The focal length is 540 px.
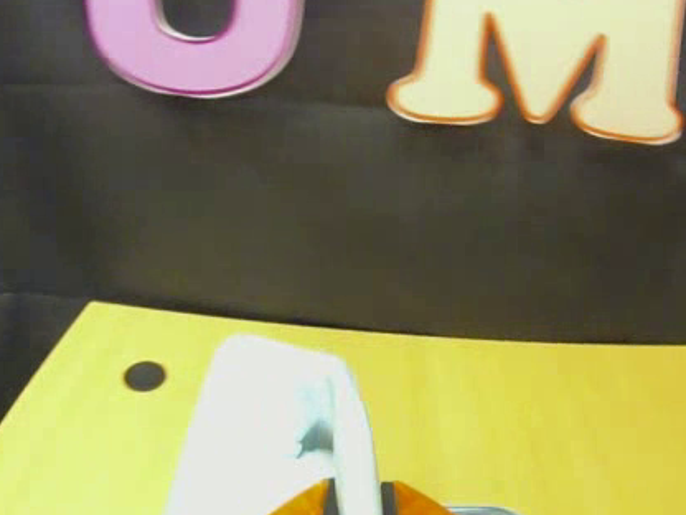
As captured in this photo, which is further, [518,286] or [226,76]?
[518,286]

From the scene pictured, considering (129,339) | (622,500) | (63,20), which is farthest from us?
(129,339)

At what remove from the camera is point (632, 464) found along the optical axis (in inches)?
19.02

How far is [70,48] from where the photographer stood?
20.67 inches

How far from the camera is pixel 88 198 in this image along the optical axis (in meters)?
0.632

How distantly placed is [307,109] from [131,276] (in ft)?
1.184

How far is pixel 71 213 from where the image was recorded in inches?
25.41

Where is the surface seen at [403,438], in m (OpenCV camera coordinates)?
(0.062, 0.218, 0.527)

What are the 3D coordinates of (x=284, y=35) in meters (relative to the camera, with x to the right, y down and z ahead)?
(-0.064, -0.264, 0.507)

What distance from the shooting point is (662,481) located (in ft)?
1.496

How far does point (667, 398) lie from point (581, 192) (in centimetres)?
33.4

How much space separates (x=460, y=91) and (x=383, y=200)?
0.169 metres

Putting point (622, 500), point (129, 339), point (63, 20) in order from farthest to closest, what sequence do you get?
point (129, 339) > point (63, 20) > point (622, 500)

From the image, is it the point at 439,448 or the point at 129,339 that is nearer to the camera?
the point at 439,448

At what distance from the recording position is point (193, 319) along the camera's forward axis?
69.7 centimetres

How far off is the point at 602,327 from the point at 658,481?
0.296 m

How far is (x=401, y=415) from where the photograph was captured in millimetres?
561

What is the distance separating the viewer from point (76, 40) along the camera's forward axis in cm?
52.0

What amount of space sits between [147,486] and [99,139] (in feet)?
1.479

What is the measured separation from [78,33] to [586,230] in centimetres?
68.2

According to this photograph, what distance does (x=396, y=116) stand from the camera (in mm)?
555

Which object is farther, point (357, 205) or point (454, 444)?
point (357, 205)

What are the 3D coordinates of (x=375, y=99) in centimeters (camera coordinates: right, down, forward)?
(3.3, -19.3, 54.6)
